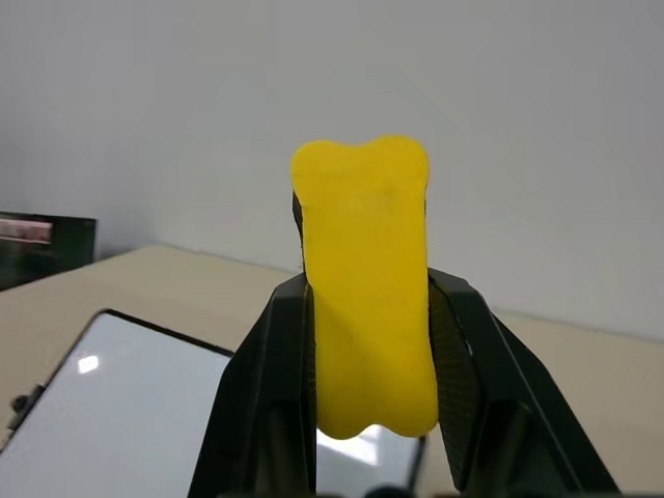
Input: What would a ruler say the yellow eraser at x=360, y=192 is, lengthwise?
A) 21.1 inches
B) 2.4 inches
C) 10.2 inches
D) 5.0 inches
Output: B
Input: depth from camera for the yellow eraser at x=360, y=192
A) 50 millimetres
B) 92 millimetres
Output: B
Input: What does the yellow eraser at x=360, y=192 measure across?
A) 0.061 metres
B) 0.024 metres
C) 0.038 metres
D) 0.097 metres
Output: B
